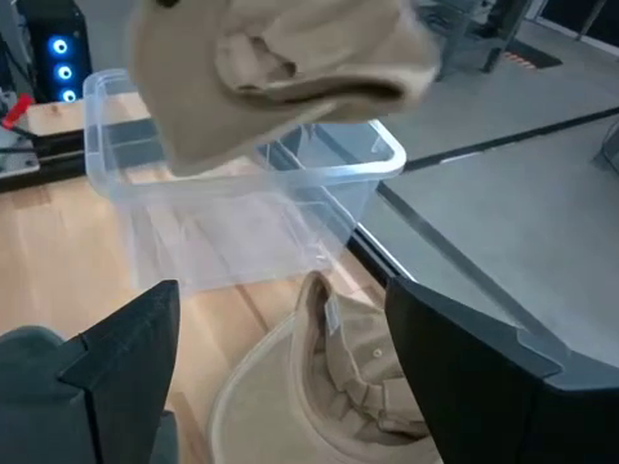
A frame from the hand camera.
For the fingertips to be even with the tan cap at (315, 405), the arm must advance 171 mm.
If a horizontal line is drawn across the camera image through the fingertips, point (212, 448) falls below it.
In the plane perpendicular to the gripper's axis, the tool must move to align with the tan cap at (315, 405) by 41 mm to the right and 195 mm down.
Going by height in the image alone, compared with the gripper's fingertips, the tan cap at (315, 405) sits lower.
